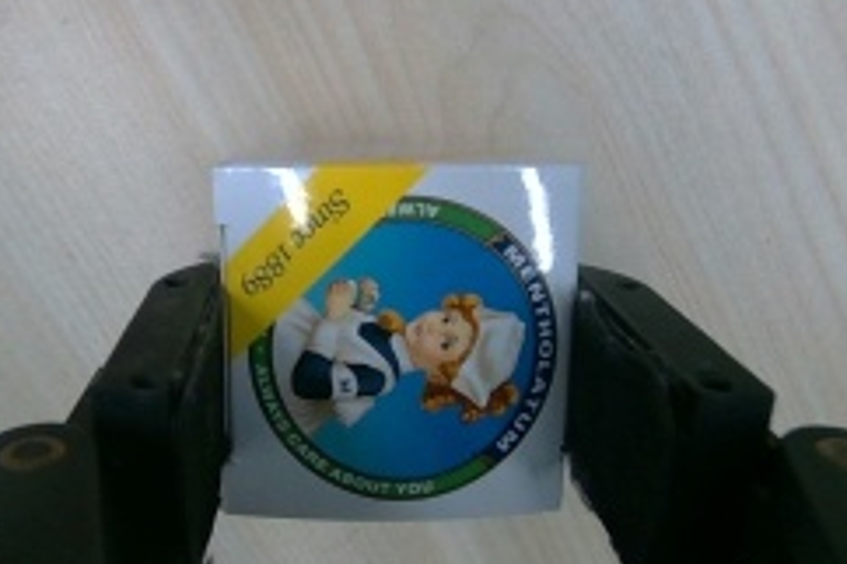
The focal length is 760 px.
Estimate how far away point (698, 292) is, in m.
0.18
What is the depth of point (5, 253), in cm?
17.6
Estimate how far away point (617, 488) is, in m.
0.08
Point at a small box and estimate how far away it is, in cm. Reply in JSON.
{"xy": [400, 260], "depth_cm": 9.5}
